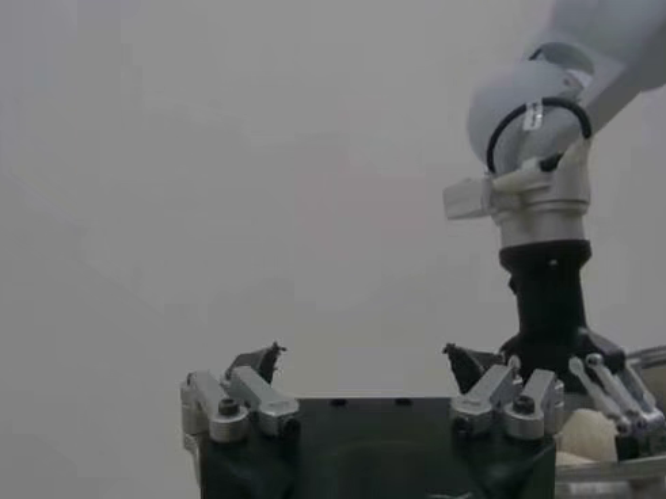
Compare the depth of the spot at (602, 354) and the spot at (140, 290). Which is farther?
=> spot at (140, 290)
what's the real distance the spot at (642, 42) to the spot at (163, 452)
I need it in centimetres. Digits only.
=> 66.6
What's the distance to the spot at (320, 313) from the camera position (centimetres)? Digits only.
=> 63.9
How far is the spot at (602, 354) to the spot at (301, 341) (centimetres)? Digits only.
=> 40.9
What's the depth to the spot at (642, 42) (centimetres)? Digits only.
=> 30.3
Estimate the camera's range to the spot at (124, 168). I need it in centimetres. Digits only.
=> 63.2
Range to the spot at (163, 452) (centimetres)? Digits only.
=> 58.9
